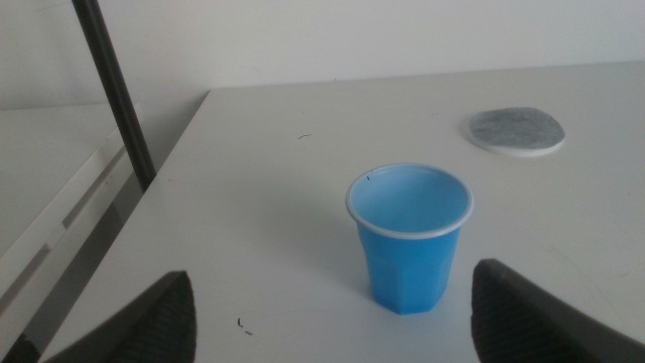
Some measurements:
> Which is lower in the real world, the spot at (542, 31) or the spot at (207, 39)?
The spot at (542, 31) is lower.
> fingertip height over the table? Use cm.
The tips are 14.0 centimeters up.
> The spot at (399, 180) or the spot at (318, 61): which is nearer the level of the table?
It's the spot at (318, 61).
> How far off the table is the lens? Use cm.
The camera is at 22.9 centimeters.
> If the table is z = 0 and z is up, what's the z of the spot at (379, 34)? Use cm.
Its height is 6.1 centimeters.
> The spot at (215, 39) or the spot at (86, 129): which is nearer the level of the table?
It's the spot at (86, 129).
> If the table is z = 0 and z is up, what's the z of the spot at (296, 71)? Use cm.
Its height is 1.7 centimeters.
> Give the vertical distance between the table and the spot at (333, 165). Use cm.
Its height is 0.0 centimeters.
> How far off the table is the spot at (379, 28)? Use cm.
Its height is 6.7 centimeters.
